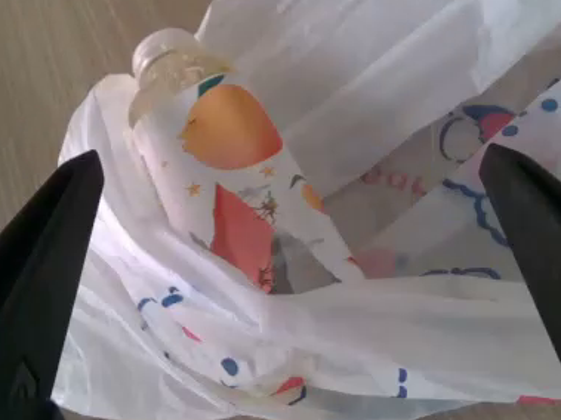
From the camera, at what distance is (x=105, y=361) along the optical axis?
18.7 cm

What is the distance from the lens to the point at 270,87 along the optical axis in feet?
0.836

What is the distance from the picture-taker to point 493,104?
236 mm

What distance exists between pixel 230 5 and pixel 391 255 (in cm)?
15.0

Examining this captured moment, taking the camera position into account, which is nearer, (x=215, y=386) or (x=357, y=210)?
(x=215, y=386)

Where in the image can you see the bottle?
(209, 147)

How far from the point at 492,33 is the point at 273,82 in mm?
107

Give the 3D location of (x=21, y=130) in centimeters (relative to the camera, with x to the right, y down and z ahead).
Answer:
(-16.8, -5.1, 30.1)

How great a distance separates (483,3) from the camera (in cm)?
22.3

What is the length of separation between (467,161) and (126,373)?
176 millimetres

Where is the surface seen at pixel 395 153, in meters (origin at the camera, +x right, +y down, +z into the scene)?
(0.056, -0.028, 0.240)

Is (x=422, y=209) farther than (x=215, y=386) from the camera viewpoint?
Yes

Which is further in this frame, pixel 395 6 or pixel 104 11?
pixel 104 11

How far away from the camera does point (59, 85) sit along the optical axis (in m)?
0.314

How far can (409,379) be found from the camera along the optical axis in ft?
0.441

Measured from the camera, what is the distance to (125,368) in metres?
0.185

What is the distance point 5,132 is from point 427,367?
0.292 m

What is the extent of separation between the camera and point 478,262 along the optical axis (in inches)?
8.35
